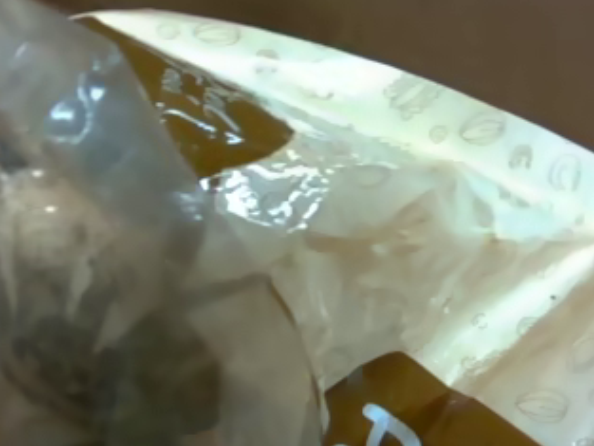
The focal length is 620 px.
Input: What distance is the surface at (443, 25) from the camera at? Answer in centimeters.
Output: Around 39.9 cm.
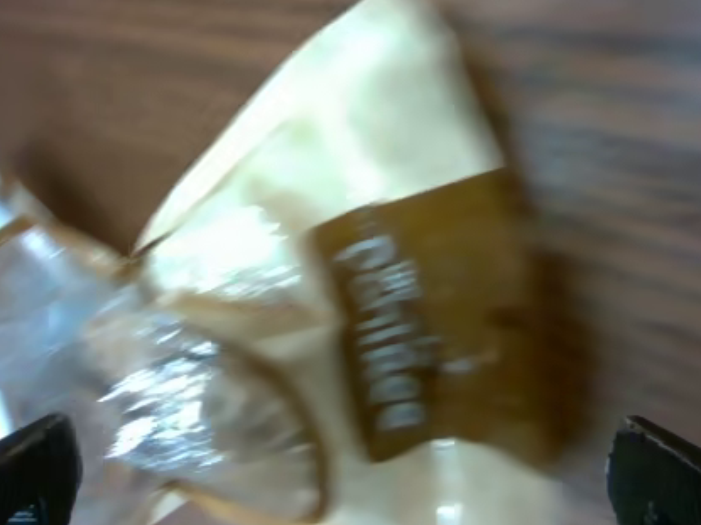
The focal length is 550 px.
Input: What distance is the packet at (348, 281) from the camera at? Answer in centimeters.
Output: Around 16.0 cm.
